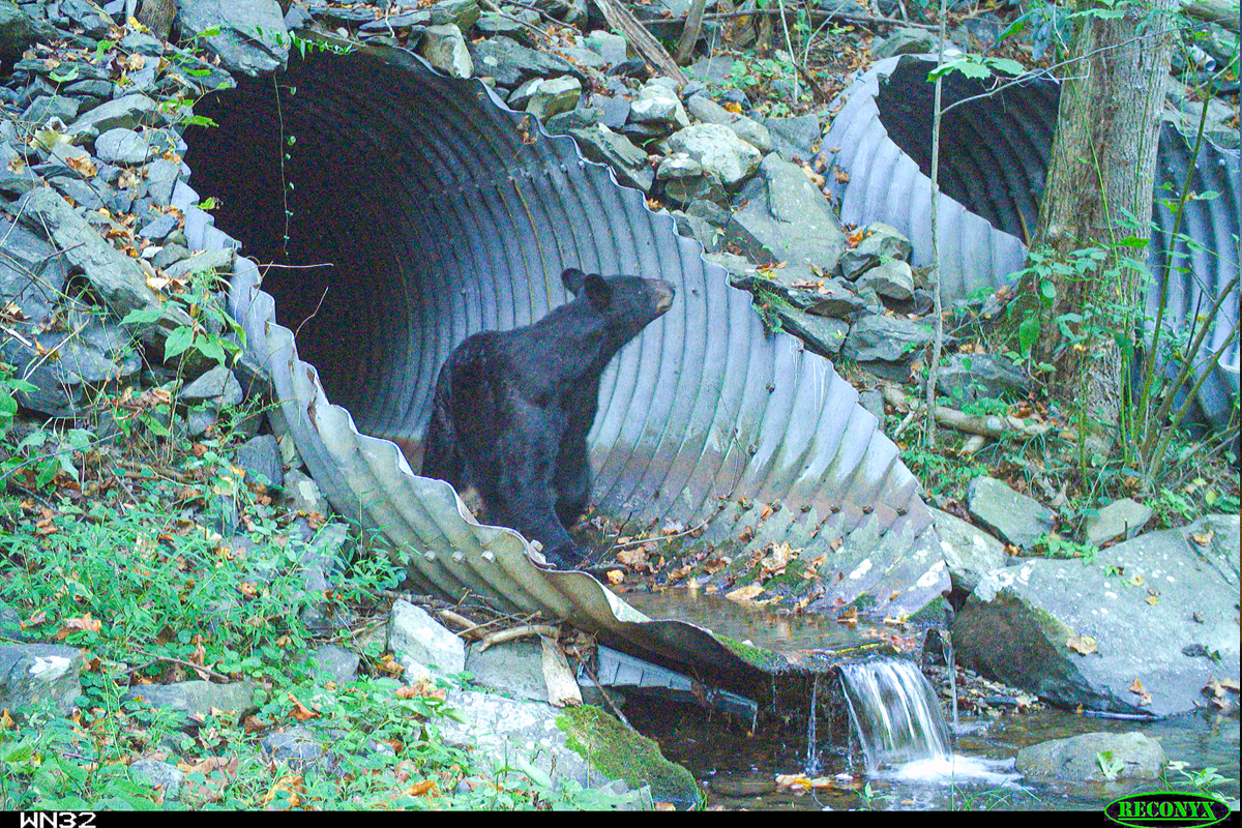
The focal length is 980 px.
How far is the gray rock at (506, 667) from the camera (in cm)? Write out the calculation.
Opposite edges: (465, 668), (542, 668)
Real span ~ 32.5 cm
Apparent span = 542 - 465 = 77 px
Distance = focal length * real span / apparent span = 980 * 32.5 / 77 = 413.6 cm
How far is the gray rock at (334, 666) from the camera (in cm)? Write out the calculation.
Opposite edges: (314, 658), (360, 658)
Real span ~ 18.0 cm
Apparent span = 360 - 314 = 46 px
Distance = focal length * real span / apparent span = 980 * 18.0 / 46 = 383.5 cm
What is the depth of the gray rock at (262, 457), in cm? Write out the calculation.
Opposite edges: (269, 434), (269, 486)
Real span ~ 24.5 cm
Apparent span = 486 - 434 = 52 px
Distance = focal length * real span / apparent span = 980 * 24.5 / 52 = 461.7 cm
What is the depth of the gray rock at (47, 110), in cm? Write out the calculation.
Opposite edges: (21, 114), (78, 111)
Real span ~ 31.5 cm
Apparent span = sqrt((78 - 21)**2 + (114 - 111)**2) = 57 px
Distance = focal length * real span / apparent span = 980 * 31.5 / 57 = 541.6 cm
